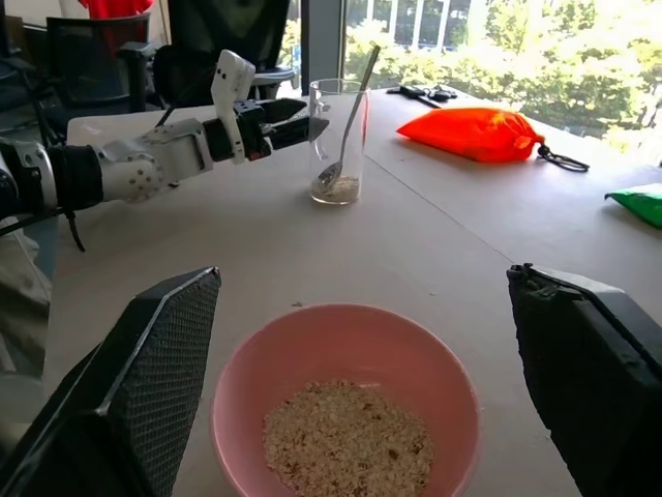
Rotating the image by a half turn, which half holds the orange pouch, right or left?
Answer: left
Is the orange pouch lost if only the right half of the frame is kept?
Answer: no
